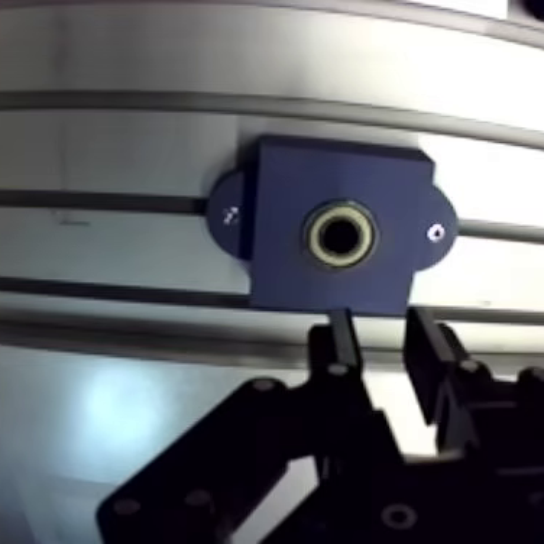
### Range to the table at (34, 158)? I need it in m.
About 0.245 m.

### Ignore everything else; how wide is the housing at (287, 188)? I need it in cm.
About 7.9 cm.

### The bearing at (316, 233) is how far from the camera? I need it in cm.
About 23.8 cm.

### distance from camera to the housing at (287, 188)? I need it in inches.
About 9.1 in.

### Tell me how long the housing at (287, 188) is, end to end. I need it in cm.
About 11.8 cm.

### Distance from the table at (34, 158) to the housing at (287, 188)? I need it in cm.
About 12.4 cm.

